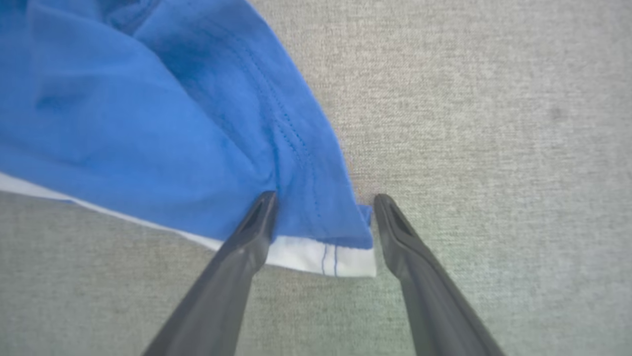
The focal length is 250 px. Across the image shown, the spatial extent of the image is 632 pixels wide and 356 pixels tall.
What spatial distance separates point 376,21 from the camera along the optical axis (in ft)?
0.388

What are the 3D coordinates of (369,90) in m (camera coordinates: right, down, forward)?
(0.025, -0.040, 0.114)

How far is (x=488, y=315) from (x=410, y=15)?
138 mm

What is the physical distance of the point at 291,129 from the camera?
0.104 meters

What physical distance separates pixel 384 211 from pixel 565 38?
0.413 feet

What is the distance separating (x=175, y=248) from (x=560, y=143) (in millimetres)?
178

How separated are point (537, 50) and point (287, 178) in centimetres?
13.2

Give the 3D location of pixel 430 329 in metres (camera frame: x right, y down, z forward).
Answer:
(0.029, 0.038, 0.061)

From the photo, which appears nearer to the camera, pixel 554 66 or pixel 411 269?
pixel 411 269

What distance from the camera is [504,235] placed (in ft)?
0.335

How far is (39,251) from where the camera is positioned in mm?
116

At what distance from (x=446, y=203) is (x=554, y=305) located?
60mm

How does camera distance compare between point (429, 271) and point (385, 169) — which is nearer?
point (429, 271)

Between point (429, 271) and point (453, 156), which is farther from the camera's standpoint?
point (453, 156)

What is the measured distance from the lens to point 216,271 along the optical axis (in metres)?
0.071

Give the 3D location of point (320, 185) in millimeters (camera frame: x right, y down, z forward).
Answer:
(2, 3, 100)

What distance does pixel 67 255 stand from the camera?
0.115 m

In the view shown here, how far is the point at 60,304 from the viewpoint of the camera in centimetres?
11.3

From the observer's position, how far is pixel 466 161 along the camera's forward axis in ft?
0.351

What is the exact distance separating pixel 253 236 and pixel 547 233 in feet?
0.392

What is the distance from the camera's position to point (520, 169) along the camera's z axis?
0.345 feet
